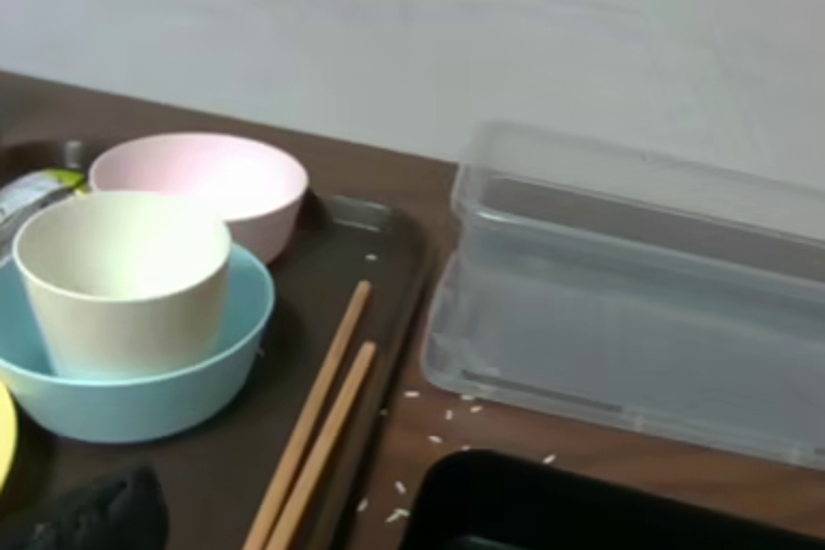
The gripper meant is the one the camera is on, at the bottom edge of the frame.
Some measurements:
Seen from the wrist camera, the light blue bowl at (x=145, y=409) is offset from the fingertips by 5.7 inches to the left.
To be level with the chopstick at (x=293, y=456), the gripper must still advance 6.6 inches.
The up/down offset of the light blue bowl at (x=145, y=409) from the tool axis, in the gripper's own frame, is 3.8 inches down.
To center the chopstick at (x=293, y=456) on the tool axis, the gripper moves 3.5 inches to the left and 5.0 inches down.
